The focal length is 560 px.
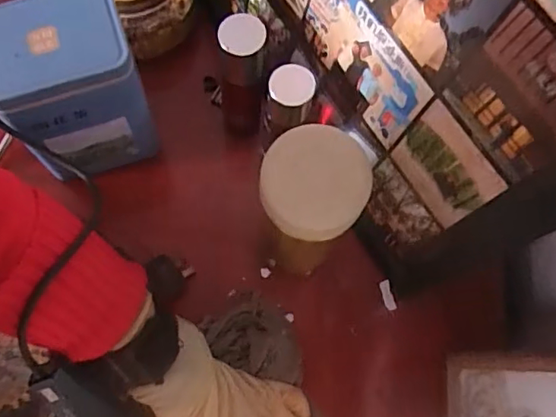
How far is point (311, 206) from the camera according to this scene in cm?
33.8

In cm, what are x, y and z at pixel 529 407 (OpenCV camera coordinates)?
(16.9, 13.4, 39.9)

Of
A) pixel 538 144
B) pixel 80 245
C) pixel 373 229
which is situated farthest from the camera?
pixel 373 229

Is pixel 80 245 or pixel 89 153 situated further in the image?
pixel 89 153

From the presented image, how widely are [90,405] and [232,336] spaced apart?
5.55 inches

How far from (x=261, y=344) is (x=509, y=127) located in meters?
0.253

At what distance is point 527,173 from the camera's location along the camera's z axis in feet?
1.018

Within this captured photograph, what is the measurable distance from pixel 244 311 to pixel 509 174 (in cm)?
24.1

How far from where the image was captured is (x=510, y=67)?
0.934 ft

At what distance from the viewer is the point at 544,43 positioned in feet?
0.864

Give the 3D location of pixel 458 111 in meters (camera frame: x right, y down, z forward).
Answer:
(0.103, -0.056, 0.332)

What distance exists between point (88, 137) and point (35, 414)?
0.728 feet

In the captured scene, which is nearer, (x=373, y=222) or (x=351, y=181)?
(x=351, y=181)

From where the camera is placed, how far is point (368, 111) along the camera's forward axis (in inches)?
16.17

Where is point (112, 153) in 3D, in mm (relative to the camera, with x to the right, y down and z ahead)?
(-148, -49, 483)

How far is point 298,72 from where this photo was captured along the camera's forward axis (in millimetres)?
403

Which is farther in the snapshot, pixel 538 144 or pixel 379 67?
pixel 379 67

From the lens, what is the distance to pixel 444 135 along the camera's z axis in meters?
0.352

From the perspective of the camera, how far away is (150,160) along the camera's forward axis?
529 mm

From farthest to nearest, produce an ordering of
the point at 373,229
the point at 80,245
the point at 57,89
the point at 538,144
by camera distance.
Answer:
the point at 373,229
the point at 57,89
the point at 80,245
the point at 538,144

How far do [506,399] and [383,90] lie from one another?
0.782ft

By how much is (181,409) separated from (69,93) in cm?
23.4

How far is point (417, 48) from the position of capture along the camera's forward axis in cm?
33.6
